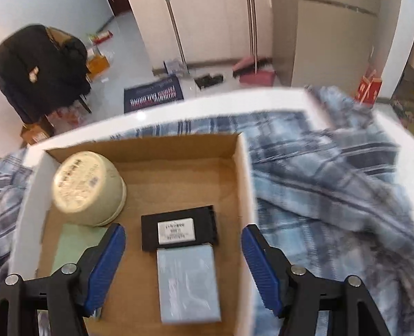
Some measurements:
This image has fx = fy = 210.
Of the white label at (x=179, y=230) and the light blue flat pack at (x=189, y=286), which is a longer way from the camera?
the white label
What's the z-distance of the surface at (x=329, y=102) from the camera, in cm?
24.4 centimetres
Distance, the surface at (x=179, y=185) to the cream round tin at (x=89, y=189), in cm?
8.8 centimetres
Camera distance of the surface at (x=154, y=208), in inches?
7.9 inches
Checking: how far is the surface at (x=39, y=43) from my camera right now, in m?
0.766 metres
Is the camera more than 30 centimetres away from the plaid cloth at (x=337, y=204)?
no
